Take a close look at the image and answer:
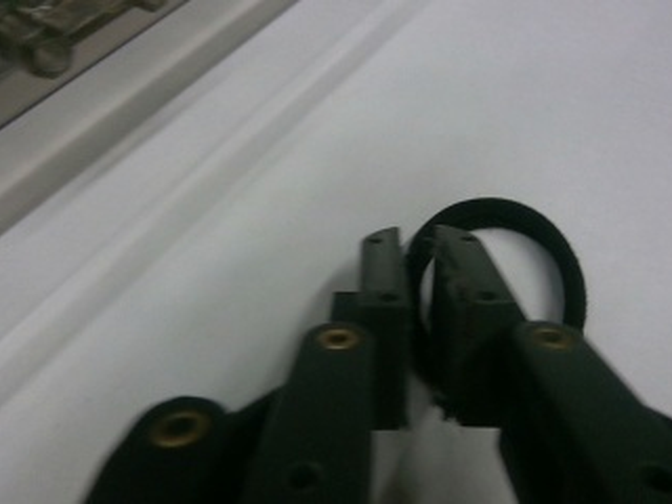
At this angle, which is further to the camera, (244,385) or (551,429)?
(244,385)

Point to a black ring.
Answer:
(542, 253)

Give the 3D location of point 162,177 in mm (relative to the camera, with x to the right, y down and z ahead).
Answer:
(-49, -21, 133)

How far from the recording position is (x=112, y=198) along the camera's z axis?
0.13m

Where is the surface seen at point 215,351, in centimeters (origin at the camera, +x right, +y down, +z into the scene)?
(-2.8, 2.3, 10.8)

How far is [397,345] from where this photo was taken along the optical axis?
0.07 metres

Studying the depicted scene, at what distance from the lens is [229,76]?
151 millimetres

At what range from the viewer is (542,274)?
11.1 cm

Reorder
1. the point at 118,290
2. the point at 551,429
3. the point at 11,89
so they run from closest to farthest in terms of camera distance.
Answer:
the point at 551,429 < the point at 11,89 < the point at 118,290

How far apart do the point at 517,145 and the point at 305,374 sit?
10.2 centimetres

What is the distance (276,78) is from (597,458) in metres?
0.14

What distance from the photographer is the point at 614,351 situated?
3.97 inches

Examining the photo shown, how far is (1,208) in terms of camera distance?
13.1 centimetres

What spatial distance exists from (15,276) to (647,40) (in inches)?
8.17

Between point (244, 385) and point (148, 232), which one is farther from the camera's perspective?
point (148, 232)

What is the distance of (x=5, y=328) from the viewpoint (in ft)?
0.38

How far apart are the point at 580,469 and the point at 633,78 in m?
0.14

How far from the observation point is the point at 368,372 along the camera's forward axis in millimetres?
63
